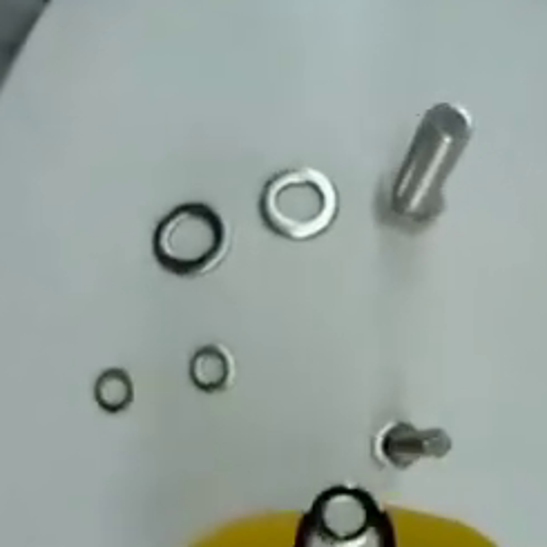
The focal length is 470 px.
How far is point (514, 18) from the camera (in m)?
0.270
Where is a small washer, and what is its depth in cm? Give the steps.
Location: (300, 177)
Edge pixels: (262, 204), (336, 204)
Size in pixels = 336 - 262 = 74 px
True size ≈ 3.4 cm
Depth = focal length × true size / size in pixels = 470 × 3.4 / 74 = 21.6 cm
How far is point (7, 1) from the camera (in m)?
0.224
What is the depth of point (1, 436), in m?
0.173
